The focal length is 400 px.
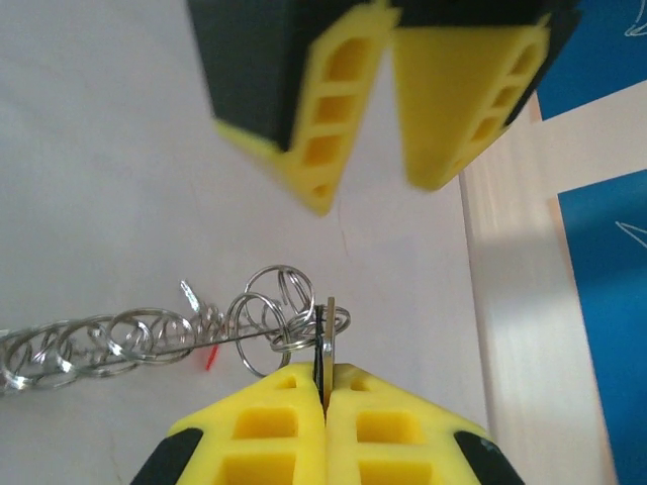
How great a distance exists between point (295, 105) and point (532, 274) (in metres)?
0.583

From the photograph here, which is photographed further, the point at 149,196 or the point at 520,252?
the point at 520,252

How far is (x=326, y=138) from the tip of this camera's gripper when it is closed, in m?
0.060

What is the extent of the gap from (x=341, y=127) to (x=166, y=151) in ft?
0.747

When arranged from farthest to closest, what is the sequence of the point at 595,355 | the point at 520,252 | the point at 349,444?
the point at 520,252
the point at 595,355
the point at 349,444

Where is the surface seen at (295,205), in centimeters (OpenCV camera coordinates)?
(-2.4, -3.4, 37.1)

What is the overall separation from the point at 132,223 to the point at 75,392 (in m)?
0.105

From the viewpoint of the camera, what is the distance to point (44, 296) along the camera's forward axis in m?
0.217

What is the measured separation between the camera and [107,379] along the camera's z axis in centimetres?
22.9

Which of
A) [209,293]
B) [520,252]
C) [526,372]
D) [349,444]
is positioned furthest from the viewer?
[520,252]

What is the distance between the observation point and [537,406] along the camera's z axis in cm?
52.9

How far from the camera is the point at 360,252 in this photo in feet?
1.386

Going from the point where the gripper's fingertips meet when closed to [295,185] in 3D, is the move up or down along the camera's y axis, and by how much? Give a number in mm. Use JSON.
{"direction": "up", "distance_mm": 49}

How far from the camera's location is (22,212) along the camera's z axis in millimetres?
218

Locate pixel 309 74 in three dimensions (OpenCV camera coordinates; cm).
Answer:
(-0.2, -3.4, 8.1)

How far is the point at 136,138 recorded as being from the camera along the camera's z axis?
27.5 centimetres

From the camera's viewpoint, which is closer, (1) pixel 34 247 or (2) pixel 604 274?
(1) pixel 34 247

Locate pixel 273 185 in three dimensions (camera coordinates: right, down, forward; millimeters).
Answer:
(-43, -51, 357)

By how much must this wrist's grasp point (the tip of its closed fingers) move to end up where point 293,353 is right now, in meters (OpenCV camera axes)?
(-0.024, 0.058, 0.234)

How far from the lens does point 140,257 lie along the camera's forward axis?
0.259 meters

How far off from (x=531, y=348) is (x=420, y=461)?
22.67 inches

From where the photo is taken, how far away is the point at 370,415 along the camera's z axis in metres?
0.071

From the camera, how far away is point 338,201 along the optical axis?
41.7cm

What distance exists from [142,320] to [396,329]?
276 millimetres

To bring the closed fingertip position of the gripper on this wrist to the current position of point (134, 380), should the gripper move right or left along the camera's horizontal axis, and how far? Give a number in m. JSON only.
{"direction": "left", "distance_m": 0.115}

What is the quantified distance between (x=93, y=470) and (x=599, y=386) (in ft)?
1.792

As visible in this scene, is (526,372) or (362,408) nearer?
(362,408)
